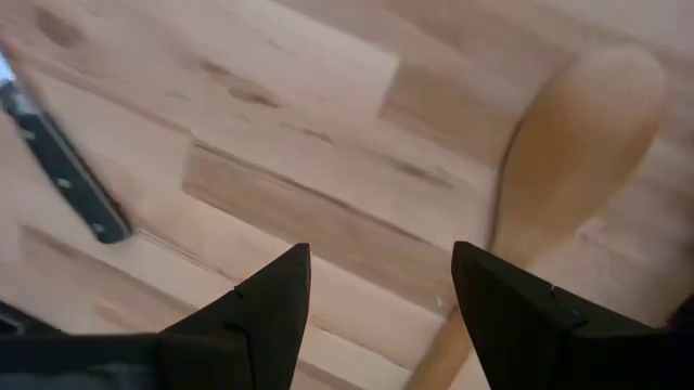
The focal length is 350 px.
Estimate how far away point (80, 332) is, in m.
0.313
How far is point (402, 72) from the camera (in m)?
0.188
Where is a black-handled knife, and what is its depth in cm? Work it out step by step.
Position in the image: (60, 163)
Opposite edges: (38, 162), (69, 140)
Span in the image = √((69 - 38)² + (162 - 140)²) = 38 px
Actual span ≈ 2.5 cm
Depth = focal length · actual span / span in the image = 350 · 2.5 / 38 = 23.0 cm
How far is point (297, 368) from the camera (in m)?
0.276
